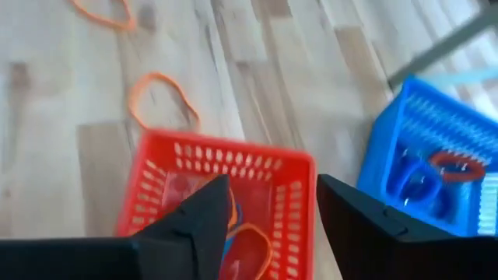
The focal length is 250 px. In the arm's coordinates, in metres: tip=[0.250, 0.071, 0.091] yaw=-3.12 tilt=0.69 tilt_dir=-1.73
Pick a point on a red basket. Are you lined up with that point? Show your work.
Red basket: at (257, 194)
Going straight down, the gripper lands at: (248, 201)
Error right in the image ≈ 0.007 m
Error up in the image ≈ 0.006 m
Image right, in the arm's axes = (cos(yaw), sin(yaw)) = (cos(-3.12), sin(-3.12)) = (-1.000, -0.022)
Image up, in the arm's axes = (-sin(yaw), cos(yaw)) = (0.022, -1.000)
Move = error right · image right + error up · image up = 0.007 · (-1.000, -0.022) + 0.006 · (0.022, -1.000) = (-0.007, -0.006) m
New position = tip + move = (0.250, 0.071) + (-0.007, -0.006) = (0.243, 0.065) m
Length of the move = √((-0.007)² + (-0.006)²) = 0.009 m
Lined up (within 0.02 m)? 0.009 < 0.02, so yes
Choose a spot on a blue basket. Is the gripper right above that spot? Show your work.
Blue basket: at (436, 156)
Going straight down, the gripper lands at: (248, 201)
Error right in the image ≈ 0.188 m
Error up in the image ≈ 0.046 m
Image right, in the arm's axes = (cos(yaw), sin(yaw)) = (cos(-3.12), sin(-3.12)) = (-1.000, -0.022)
Image up, in the arm's axes = (-sin(yaw), cos(yaw)) = (0.022, -1.000)
Move = error right · image right + error up · image up = 0.188 · (-1.000, -0.022) + 0.046 · (0.022, -1.000) = (-0.187, -0.050) m
New position = tip + move = (0.250, 0.071) + (-0.187, -0.050) = (0.063, 0.021) m
Length of the move = √((-0.187)² + (-0.050)²) = 0.194 m
Lined up (within 0.02 m)? 0.194 ≥ 0.02, so no
